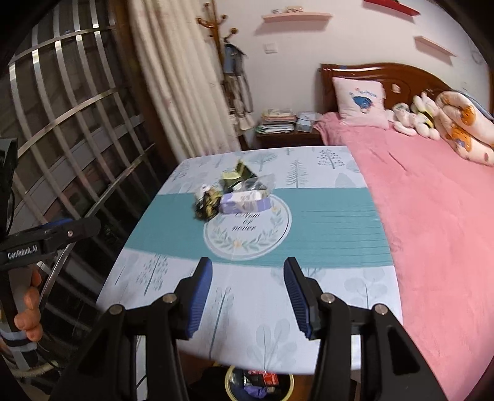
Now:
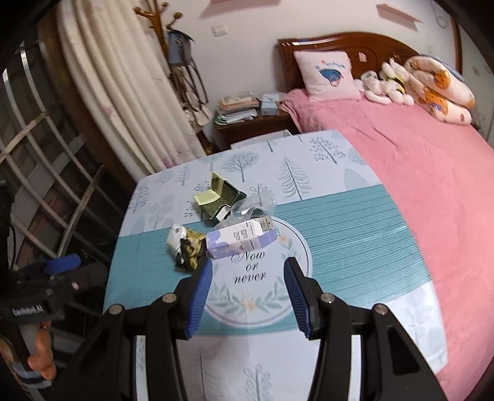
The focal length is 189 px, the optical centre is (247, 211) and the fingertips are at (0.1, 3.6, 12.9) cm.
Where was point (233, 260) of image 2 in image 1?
[236, 216]
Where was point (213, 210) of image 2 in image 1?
[232, 183]
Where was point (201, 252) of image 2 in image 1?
[215, 204]
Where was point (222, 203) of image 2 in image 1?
[239, 180]
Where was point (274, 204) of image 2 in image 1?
[274, 184]
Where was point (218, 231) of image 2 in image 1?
[231, 194]
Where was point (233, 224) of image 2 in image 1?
[242, 191]
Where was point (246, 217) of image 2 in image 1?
[252, 188]
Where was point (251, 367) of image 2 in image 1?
[223, 288]
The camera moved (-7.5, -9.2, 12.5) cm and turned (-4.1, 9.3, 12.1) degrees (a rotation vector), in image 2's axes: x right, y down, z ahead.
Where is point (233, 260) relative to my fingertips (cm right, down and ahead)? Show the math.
In image 1: (236, 216)
Lens distortion: small
Corrected for the turn = (236, 216) rotated by (4.1, -9.3, -12.1) degrees = (205, 208)
Parallax in y = 208 - 260 = -52 px
Pixels from centre = 208 - 211 = -3 px
Depth = (focal length * move down - pixels from centre * move ahead) / parallax = (189 * (-9.2) - (-3) * 12.5) / (-52) = (-1738.8 - (-37.5)) / (-52) = -1701.3 / (-52) = 32.7 cm
Right of the camera ≈ -2.6 cm
Down from the camera ≈ 8.6 cm
From the fingertips = (right, down, depth) - fingertips = (-2.6, 8.6, 32.7) - (0.1, 3.6, 12.9) = (-2.7, 5.0, 19.8) cm
Would the fingertips close on that exact spot? no
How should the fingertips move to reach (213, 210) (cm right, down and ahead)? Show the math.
In image 1: (232, 183)
Lens distortion: small
Corrected for the turn = (232, 183) rotated by (4.1, -9.3, -12.1) degrees = (193, 175)
Parallax in y = 175 - 210 = -35 px
Pixels from centre = 175 - 211 = -36 px
Depth = (focal length * move down - pixels from centre * move ahead) / parallax = (189 * (-9.2) - (-36) * 12.5) / (-35) = (-1738.8 - (-450)) / (-35) = -1288.8 / (-35) = 36.8 cm
Right of the camera = (x - centre x) * depth / focal length = (213 - 247) * 36.8 / 189 = -6.6 cm
Down from the camera = (y - centre y) * depth / focal length = (210 - 211) * 36.8 / 189 = -0.2 cm
From the fingertips = (right, down, depth) - fingertips = (-6.6, -0.2, 36.8) - (0.1, 3.6, 12.9) = (-6.7, -3.8, 23.9) cm
Would the fingertips close on that exact spot? no
